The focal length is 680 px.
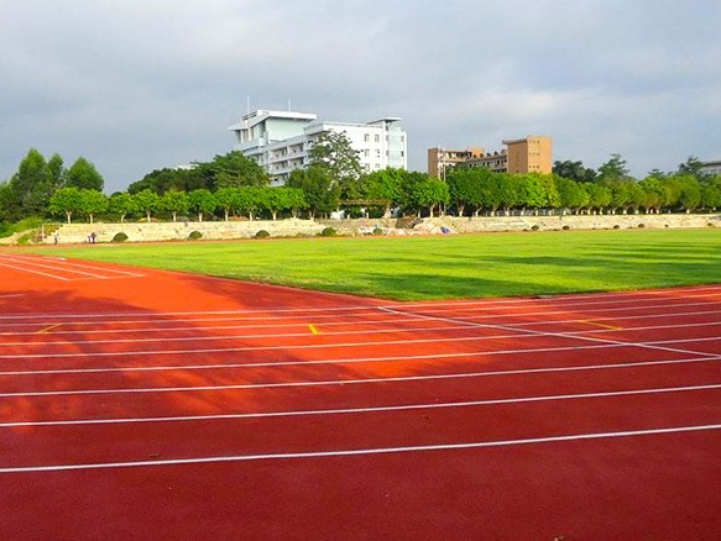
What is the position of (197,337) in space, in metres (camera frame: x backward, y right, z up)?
(-10.33, -2.48, -1.02)

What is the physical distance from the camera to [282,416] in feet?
20.4

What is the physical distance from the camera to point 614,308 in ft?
41.7

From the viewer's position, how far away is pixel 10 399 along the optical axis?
272 inches

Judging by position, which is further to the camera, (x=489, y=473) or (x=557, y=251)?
(x=557, y=251)

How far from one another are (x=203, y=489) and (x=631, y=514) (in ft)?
9.02

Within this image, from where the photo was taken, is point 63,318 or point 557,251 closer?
point 63,318

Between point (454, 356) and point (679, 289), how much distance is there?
881cm

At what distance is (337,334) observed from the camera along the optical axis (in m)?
10.4

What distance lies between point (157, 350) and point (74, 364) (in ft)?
3.96

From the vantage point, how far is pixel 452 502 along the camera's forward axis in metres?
4.34

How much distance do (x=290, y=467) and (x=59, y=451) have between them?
1.90m

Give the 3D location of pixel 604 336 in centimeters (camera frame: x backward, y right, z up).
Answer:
(-981, 351, -95)

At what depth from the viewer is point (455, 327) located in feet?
35.6

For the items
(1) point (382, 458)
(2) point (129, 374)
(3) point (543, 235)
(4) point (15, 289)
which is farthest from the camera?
(3) point (543, 235)

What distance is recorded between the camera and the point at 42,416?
6.28 metres

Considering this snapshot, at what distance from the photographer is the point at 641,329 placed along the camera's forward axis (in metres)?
10.4

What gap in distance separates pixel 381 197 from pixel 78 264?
49.3 m

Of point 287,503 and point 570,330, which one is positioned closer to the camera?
point 287,503

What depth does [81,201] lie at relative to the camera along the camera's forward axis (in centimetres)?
6055

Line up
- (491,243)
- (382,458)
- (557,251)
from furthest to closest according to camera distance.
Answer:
1. (491,243)
2. (557,251)
3. (382,458)

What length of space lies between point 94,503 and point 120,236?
55.8 meters

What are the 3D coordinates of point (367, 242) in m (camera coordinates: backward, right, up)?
(-48.09, 0.53, 1.97)
